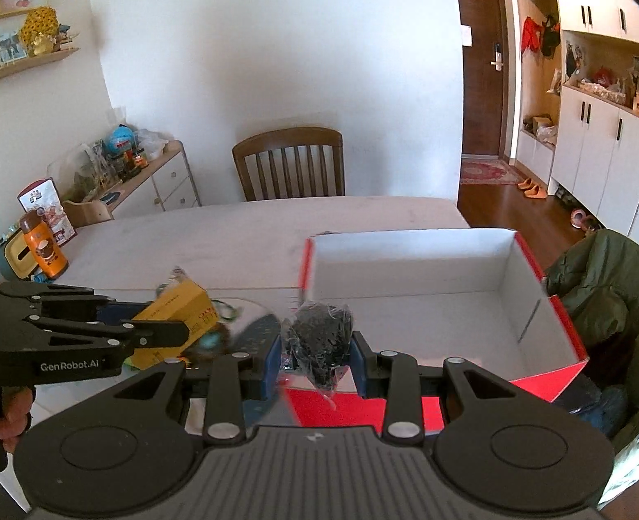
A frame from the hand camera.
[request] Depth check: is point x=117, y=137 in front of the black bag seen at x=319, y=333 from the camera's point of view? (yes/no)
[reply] No.
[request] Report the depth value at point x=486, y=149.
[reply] Its depth is about 104.4 inches.
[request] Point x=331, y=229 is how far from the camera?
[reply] Approximately 23.1 inches.
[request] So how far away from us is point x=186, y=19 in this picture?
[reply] It's 35.9 inches away.
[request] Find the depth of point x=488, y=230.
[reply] Depth: 13.8 inches.
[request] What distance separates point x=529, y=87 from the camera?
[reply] About 78.8 inches.
